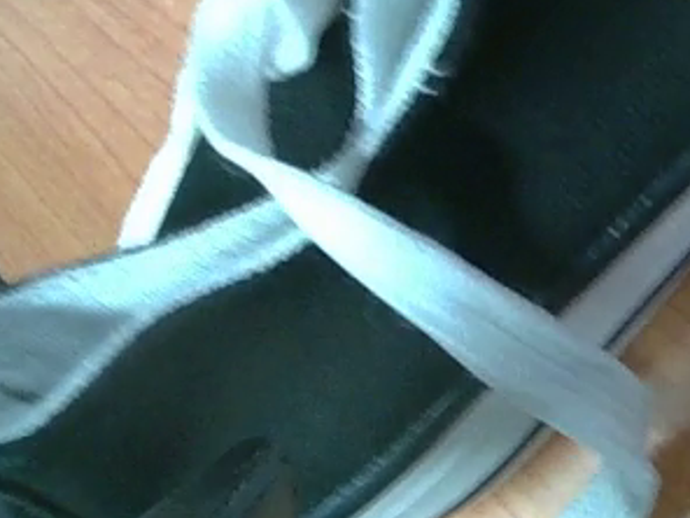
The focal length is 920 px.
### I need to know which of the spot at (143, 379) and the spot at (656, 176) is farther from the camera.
The spot at (143, 379).

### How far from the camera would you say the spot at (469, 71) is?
That's 4.1in.

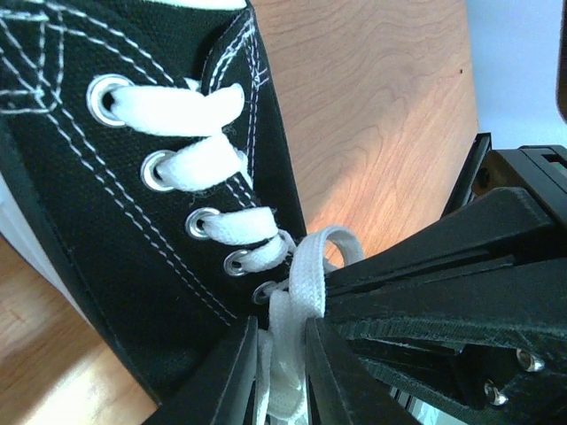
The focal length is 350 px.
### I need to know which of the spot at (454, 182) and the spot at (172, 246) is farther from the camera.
The spot at (454, 182).

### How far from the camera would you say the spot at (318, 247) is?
That's 3.9in.

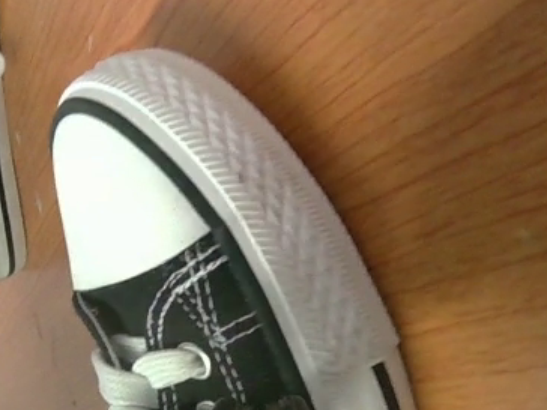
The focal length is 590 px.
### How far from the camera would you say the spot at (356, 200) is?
That's 5.0in.

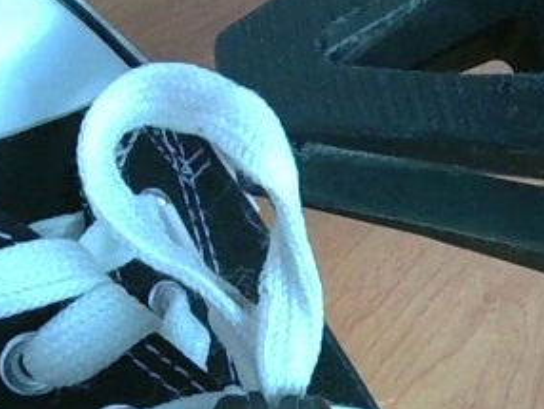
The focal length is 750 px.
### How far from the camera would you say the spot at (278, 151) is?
That's 3.8in.

